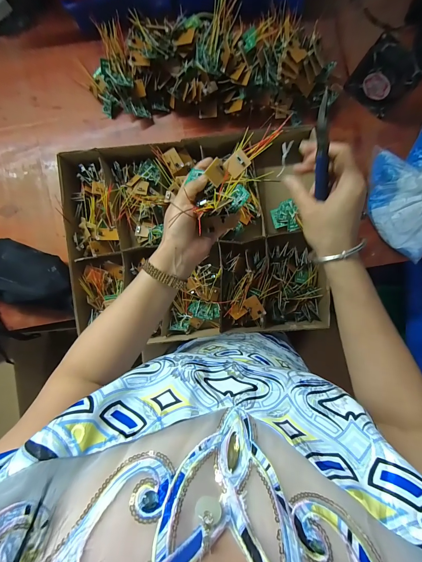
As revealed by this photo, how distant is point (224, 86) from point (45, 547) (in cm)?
75.2

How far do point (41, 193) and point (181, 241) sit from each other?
56.3cm

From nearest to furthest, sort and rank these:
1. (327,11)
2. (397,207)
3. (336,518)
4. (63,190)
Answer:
(336,518) < (63,190) < (397,207) < (327,11)

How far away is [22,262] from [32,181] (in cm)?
23.3

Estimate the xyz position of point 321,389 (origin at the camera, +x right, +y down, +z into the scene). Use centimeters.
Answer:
(10.2, 10.0, 23.9)

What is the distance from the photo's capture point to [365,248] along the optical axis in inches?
26.55

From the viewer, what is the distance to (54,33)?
661 millimetres

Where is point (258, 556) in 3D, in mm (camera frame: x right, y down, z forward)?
(26, 153, 144)

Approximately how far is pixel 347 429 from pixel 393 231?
0.564m

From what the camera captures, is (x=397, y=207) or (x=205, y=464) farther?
(x=397, y=207)

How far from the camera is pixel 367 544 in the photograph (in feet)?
0.500

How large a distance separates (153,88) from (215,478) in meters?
0.746

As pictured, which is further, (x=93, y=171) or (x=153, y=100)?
(x=153, y=100)

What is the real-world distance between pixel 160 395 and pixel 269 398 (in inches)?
3.78

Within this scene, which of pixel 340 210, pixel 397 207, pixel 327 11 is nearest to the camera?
pixel 340 210

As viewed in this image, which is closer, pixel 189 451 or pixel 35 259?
pixel 189 451

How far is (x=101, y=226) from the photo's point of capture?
21.26 inches

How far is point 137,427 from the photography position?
201 mm

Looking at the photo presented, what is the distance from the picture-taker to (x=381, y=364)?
0.963 ft

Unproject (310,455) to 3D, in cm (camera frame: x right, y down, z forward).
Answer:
(7.4, 12.9, 19.1)

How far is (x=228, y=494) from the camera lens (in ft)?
0.563

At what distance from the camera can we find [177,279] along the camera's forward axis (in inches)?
12.97

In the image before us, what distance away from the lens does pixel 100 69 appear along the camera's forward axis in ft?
2.023
